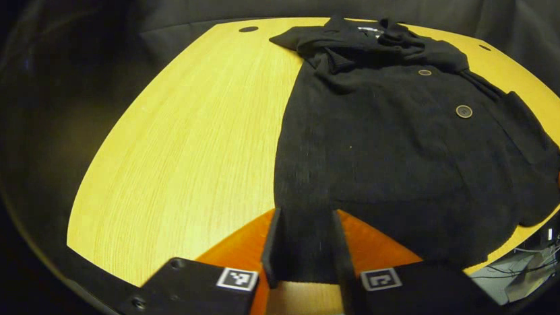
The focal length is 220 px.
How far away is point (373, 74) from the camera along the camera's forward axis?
25.5cm

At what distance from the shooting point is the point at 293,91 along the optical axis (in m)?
0.24

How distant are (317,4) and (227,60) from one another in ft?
1.78

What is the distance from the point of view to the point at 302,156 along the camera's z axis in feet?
0.59

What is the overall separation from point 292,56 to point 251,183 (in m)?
0.27

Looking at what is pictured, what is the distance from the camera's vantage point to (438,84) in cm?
22.4

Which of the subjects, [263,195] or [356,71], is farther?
[356,71]

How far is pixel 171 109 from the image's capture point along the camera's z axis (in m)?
0.25

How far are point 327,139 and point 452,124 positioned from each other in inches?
5.66

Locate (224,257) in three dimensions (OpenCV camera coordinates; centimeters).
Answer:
(-2.8, 5.5, 9.0)

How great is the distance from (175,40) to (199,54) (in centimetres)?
53.0

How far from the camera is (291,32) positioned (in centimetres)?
37.8

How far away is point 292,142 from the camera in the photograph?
191mm

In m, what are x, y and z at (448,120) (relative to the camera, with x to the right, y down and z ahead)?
(0.182, -0.039, 0.176)

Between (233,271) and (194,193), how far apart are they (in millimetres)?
108

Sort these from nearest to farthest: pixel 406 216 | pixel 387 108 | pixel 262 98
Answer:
pixel 406 216, pixel 387 108, pixel 262 98

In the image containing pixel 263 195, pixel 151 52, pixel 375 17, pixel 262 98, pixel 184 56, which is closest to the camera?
pixel 263 195

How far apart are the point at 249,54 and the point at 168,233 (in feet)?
1.14

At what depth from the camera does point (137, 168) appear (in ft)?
0.62

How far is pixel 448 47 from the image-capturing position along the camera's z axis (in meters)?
0.26

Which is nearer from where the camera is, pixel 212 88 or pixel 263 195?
pixel 263 195

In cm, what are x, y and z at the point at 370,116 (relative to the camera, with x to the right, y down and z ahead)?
(9.2, -4.7, 20.0)

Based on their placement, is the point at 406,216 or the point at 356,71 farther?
the point at 356,71
